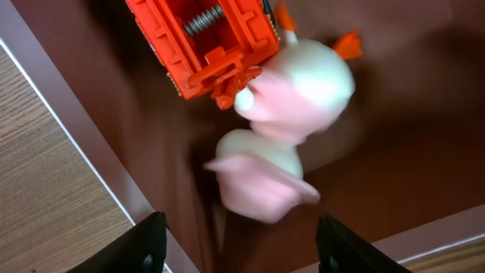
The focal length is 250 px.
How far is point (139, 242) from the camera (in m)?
0.072
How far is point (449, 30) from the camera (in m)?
0.151
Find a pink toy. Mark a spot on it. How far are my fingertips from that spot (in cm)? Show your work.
Where the fingertips would meet: at (241, 224), depth ~ 9.5 cm
Pink toy: at (292, 101), depth ~ 12.0 cm
Forward = object depth - fingertip depth = 12.0 - 9.5 = 2.5 cm
Right of the fingertips ~ 2.5 cm
Down from the fingertips ~ -5.1 cm
Total distance = sqrt(forward**2 + right**2 + down**2) = sqrt(2.5**2 + 2.5**2 + (-5.1)**2) = 6.2 cm
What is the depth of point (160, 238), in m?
0.088
